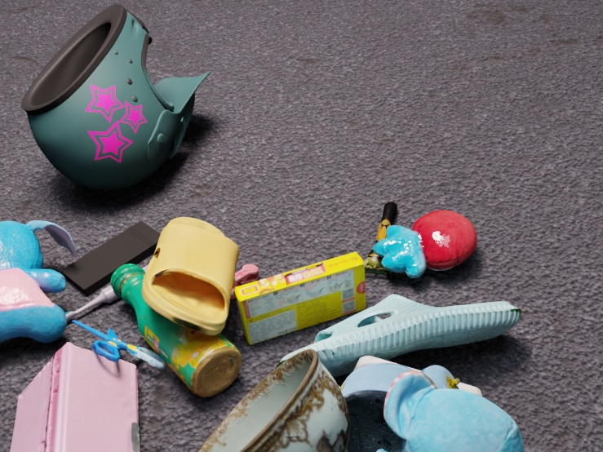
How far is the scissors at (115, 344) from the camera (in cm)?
86.1
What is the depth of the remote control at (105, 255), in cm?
100.4
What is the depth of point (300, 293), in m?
0.866
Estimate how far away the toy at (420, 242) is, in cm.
93.9
